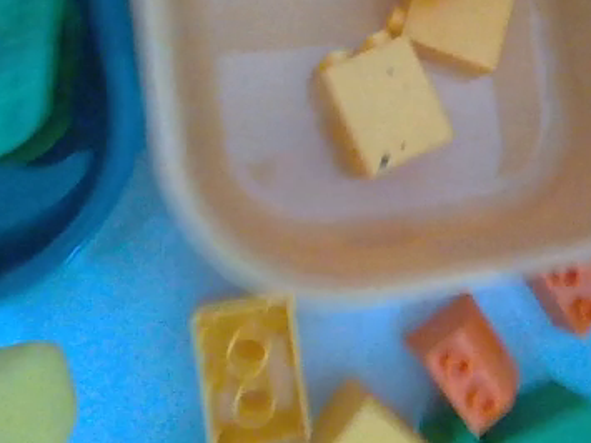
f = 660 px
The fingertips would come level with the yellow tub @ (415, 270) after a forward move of 8.4 cm.
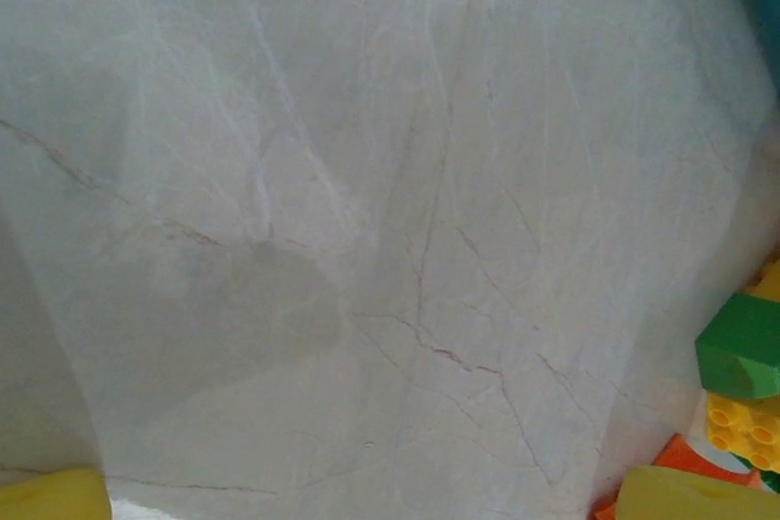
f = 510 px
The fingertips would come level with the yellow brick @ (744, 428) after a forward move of 10.4 cm.
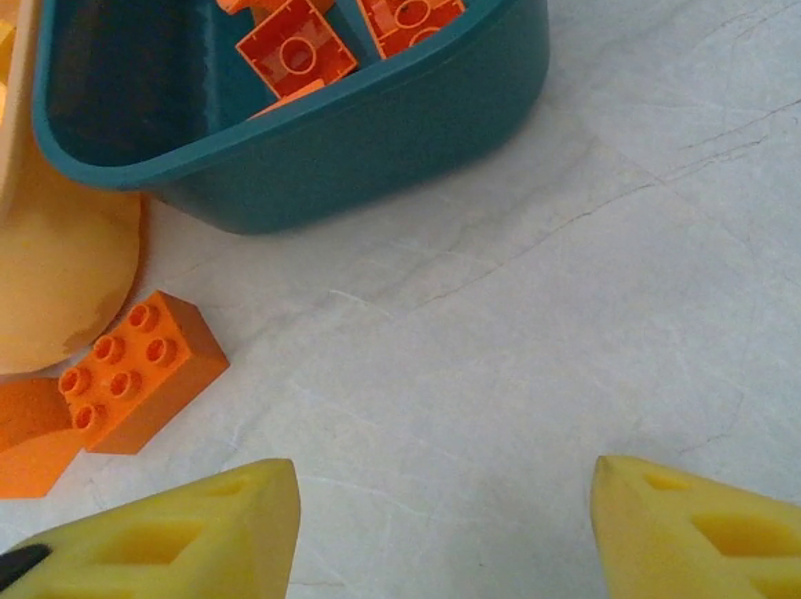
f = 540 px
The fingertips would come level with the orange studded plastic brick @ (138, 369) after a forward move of 7.7 cm.
